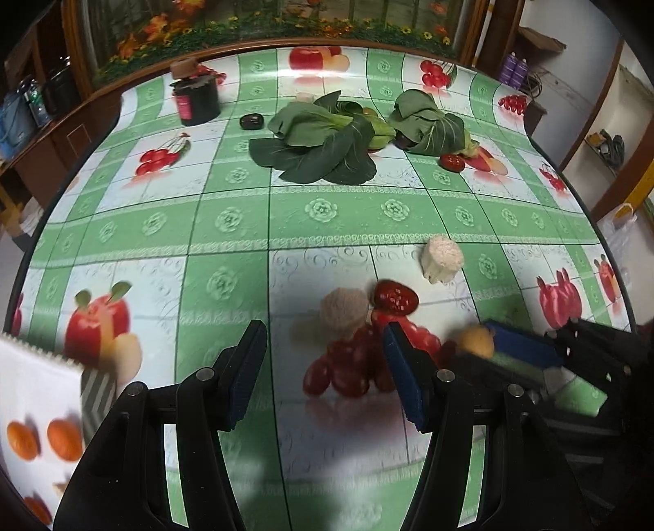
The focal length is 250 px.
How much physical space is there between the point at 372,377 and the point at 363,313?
0.038 meters

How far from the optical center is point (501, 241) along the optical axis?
187 mm

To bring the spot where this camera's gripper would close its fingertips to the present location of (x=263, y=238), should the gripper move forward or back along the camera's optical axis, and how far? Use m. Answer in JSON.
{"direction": "forward", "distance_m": 0.037}

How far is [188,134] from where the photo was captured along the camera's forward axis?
240 mm

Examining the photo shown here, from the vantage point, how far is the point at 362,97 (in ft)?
1.005

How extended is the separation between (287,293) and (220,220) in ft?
0.257

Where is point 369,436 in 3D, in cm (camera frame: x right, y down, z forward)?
(2.4, 9.0, 11.0)

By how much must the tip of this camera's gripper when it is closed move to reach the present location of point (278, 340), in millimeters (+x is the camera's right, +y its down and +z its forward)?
(-25, 6, 4)

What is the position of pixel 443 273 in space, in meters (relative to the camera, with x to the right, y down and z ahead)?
(0.076, 0.004, 0.149)

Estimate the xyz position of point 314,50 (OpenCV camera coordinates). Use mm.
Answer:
(-15, -322, 271)

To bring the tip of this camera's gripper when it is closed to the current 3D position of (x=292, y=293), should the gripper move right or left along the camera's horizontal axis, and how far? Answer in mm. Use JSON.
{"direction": "left", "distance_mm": 19}

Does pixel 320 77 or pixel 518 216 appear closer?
pixel 518 216

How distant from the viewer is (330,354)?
0.132 m

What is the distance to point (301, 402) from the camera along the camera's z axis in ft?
0.388

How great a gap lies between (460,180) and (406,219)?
102mm

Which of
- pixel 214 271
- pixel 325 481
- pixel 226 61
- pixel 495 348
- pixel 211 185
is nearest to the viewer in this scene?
pixel 325 481

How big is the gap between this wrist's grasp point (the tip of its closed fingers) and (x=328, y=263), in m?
0.048

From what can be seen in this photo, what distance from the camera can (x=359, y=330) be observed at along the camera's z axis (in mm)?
140

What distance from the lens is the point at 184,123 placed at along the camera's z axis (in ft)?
0.820

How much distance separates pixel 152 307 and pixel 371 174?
0.205 meters

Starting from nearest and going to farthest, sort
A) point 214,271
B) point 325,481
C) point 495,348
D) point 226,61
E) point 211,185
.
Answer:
point 325,481 < point 495,348 < point 214,271 < point 211,185 < point 226,61

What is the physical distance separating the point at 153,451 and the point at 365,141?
25.0 centimetres

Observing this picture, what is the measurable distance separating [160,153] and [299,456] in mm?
309

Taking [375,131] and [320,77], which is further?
[320,77]

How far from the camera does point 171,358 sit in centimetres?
12.2

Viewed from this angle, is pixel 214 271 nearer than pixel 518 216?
Yes

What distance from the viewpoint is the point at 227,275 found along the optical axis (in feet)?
0.500
